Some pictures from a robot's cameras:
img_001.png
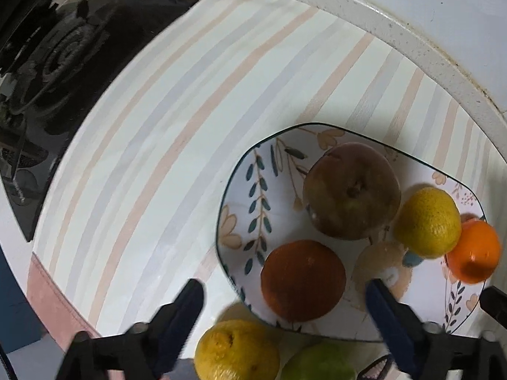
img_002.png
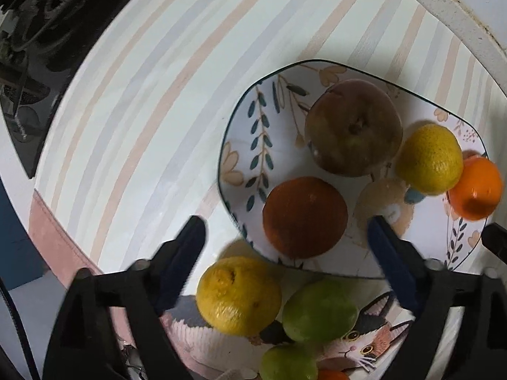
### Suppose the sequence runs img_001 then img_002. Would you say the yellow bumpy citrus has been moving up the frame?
yes

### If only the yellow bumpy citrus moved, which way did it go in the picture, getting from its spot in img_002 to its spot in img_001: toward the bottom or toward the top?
toward the bottom

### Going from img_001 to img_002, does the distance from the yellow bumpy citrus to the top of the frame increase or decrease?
decrease

